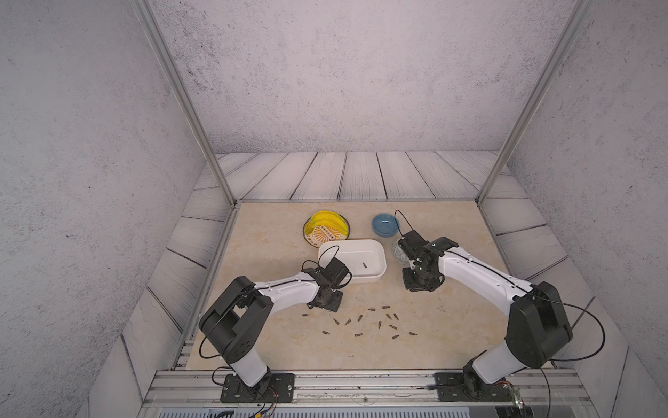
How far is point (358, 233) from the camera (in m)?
1.11
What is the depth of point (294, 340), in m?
0.83
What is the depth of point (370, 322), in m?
0.87
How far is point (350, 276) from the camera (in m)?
0.77
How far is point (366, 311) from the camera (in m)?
0.90
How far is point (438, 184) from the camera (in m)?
1.21
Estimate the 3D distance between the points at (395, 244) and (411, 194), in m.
0.34
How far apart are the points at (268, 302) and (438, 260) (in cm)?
37.9
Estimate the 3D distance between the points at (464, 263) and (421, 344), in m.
0.40
